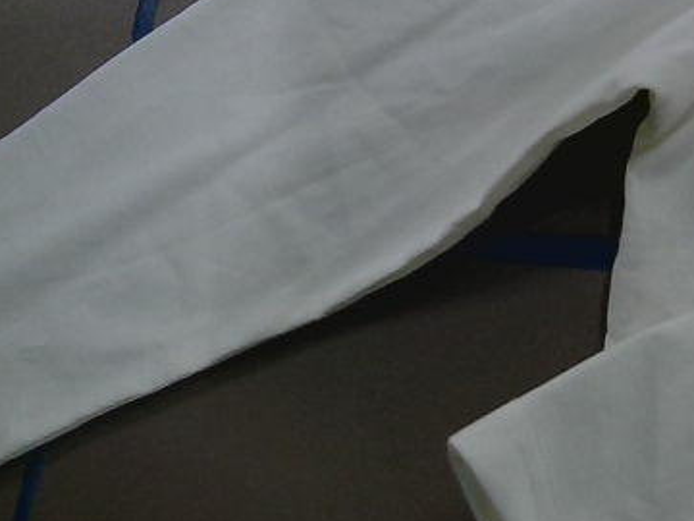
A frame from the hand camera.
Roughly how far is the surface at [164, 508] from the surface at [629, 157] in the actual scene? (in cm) 18.6 centimeters
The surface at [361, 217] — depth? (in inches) 11.5 inches
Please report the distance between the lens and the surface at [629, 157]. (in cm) 25.7 centimeters
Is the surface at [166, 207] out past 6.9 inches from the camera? yes
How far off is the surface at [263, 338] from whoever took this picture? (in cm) 29.7 centimeters
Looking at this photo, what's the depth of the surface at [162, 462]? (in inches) 12.0 inches
